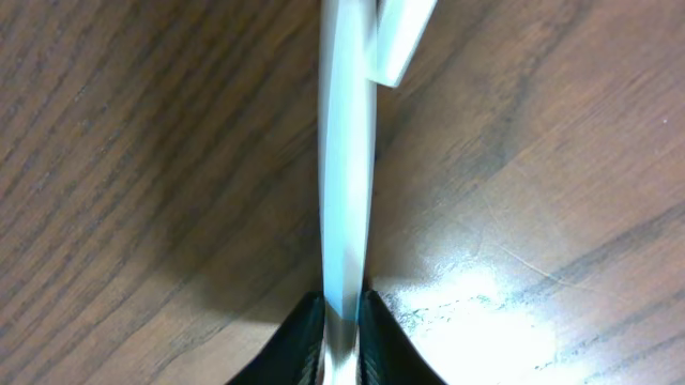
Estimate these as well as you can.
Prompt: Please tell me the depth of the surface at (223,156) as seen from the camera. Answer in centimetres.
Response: ~8.6 centimetres

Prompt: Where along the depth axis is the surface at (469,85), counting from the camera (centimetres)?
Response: ~8.0 centimetres

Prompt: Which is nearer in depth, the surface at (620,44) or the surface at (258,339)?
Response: the surface at (620,44)

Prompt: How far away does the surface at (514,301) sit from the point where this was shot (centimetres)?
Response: ~9.4 centimetres

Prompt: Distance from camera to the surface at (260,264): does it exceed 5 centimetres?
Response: yes

